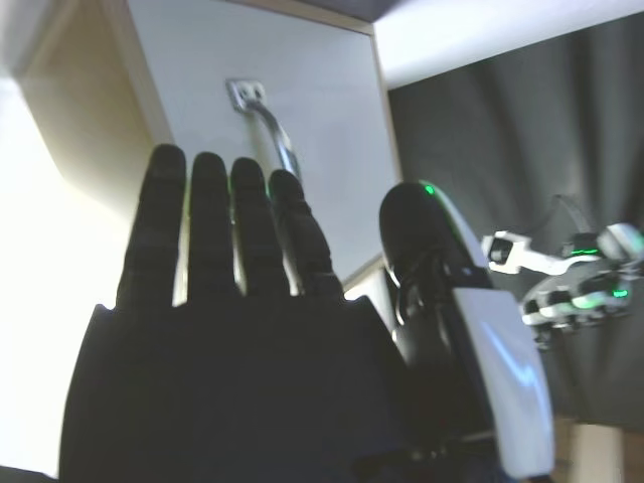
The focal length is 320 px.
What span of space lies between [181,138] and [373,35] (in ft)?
0.943

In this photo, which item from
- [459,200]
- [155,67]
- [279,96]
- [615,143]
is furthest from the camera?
[459,200]

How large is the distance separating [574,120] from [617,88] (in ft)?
0.296

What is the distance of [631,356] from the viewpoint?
2.221ft

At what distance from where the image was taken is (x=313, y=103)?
11.28 inches

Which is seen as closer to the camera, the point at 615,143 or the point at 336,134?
the point at 336,134

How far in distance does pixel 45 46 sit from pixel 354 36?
0.898ft

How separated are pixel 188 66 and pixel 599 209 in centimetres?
84.3

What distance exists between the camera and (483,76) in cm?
73.8

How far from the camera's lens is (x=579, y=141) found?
66.5cm

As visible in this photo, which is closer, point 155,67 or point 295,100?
point 155,67

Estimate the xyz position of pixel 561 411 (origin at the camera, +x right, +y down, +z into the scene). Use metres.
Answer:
(0.628, 0.400, 0.808)

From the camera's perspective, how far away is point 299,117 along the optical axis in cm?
27.4

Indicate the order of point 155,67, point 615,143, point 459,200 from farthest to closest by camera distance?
point 459,200
point 615,143
point 155,67

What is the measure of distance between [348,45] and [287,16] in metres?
0.090

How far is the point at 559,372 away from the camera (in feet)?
2.535

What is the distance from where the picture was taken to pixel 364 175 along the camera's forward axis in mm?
353

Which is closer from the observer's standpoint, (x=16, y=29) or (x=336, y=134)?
(x=16, y=29)

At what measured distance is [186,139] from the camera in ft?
0.649

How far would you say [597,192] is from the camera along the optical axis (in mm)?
672

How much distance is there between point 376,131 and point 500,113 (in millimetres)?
553

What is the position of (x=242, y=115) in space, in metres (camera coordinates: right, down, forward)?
(-0.059, -0.104, 0.230)

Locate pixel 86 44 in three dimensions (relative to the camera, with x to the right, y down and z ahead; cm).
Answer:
(-14.5, -13.1, 18.4)
